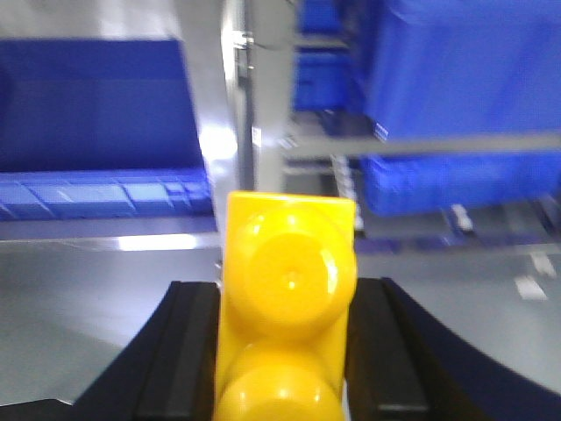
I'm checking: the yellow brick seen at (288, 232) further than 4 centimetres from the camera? Yep.
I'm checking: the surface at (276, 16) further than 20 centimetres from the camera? Yep.
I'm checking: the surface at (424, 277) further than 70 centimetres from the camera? Yep.
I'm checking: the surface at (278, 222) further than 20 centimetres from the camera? Nope.
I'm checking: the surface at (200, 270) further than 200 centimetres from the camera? Nope.
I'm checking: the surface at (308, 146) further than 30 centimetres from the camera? Yep.
